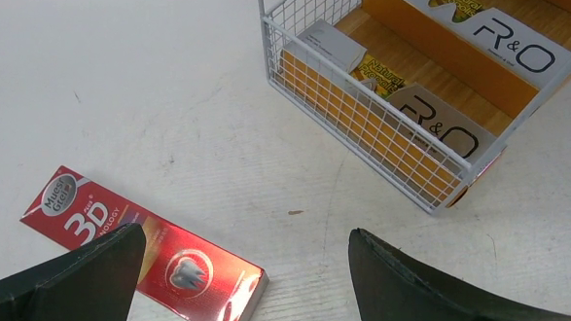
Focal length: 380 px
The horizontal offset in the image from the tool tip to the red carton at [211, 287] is 3 cm to the left.
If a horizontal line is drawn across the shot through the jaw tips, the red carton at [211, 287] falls below it.
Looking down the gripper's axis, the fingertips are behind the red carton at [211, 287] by 4 cm.
